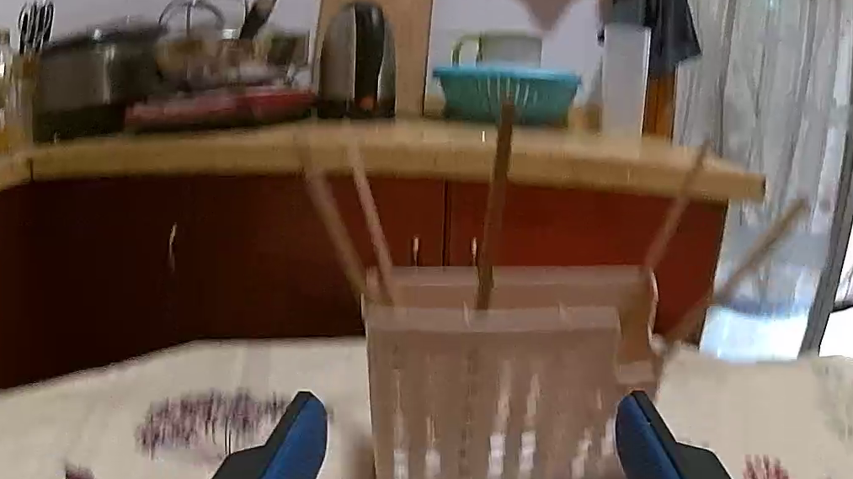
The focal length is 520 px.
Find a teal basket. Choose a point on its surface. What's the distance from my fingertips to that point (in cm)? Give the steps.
Where the fingertips would meet: pixel (471, 406), depth ≈ 13.1 cm
Teal basket: pixel (475, 90), depth ≈ 88.6 cm
Forward = object depth - fingertip depth = 88.6 - 13.1 = 75.5 cm
Right of the fingertips ≈ 0.5 cm
Down from the fingertips ≈ -35.5 cm
Total distance = sqrt(forward^2 + right^2 + down^2) = sqrt(75.5^2 + 0.5^2 + (-35.5)^2) = 83.4 cm
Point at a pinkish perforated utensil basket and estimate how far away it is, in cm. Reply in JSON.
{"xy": [489, 409], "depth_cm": 28.2}
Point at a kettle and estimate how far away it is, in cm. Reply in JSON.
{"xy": [358, 40], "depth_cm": 82.5}
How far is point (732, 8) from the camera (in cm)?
124.1
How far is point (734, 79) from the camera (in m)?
1.311
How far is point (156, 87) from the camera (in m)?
0.811
